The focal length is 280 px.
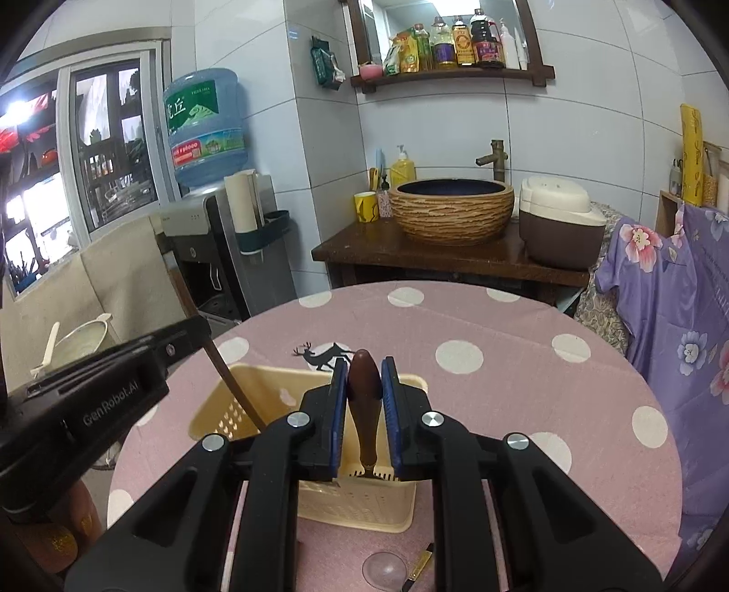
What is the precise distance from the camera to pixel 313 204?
83.6 cm

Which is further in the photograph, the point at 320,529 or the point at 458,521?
the point at 320,529

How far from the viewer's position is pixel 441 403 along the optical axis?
1.026ft

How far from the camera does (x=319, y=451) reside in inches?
2.67

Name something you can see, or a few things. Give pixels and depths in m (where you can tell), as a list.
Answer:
- sink counter (456, 255): 0.670 m
- cream slotted plastic basket (219, 412): 0.165 m
- pink polka-dot table (501, 346): 0.375 m
- yellowish handle (422, 567)
- chopstick (233, 387): 0.173 m
- rounded brown wooden handle (365, 383): 0.112 m

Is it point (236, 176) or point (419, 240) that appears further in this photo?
point (419, 240)

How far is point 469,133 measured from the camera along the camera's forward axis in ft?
2.804

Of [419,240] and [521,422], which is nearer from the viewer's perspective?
[521,422]

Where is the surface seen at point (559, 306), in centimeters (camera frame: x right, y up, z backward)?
(52.2, -3.1, -61.4)

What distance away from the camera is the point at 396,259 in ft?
2.396

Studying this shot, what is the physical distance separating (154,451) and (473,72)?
1241mm

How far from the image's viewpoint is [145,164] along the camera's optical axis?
2.393ft

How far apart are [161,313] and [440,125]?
1250mm

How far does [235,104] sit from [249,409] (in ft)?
2.941

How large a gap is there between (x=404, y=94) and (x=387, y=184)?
383 millimetres

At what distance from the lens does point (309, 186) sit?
2.651 ft

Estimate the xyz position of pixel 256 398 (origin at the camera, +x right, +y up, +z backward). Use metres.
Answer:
(-0.083, -0.080, -0.195)

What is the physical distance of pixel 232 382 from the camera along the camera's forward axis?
6.83 inches
